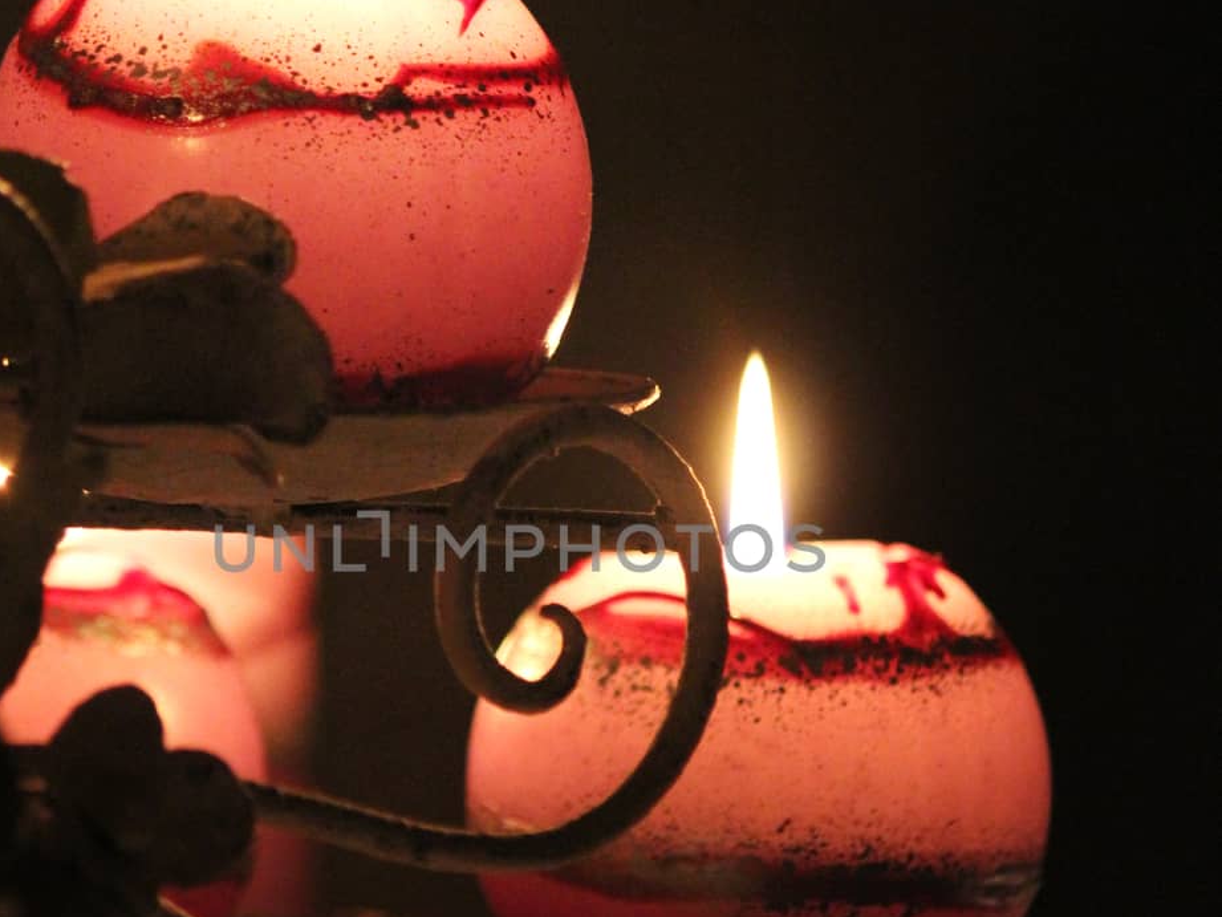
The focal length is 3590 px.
[request] How far away does the candle flame at x=755, y=462 sit from the point where this was shot?
A: 38.9 inches B: 72.3 inches C: 20.9 inches D: 134.5 inches
[reply] C
[request] distance the candle flame at x=755, y=462 and the curved metal scroll at x=563, y=672
A: 7.3 inches B: 4.0 inches
[reply] B
[request] Distance of the curved metal scroll at x=563, y=672 from the lens?
A: 8.8 inches B: 17.2 inches C: 33.4 inches D: 4.6 inches
[reply] B
[request] Is the candle at x=329, y=126 more distant from the camera than 8 inches?
A: No B: Yes
[reply] B
[request] From where this photo was taken, how far away is the spot at x=876, y=617?
A: 19.3 inches B: 6.4 inches C: 33.7 inches D: 11.1 inches
[reply] A
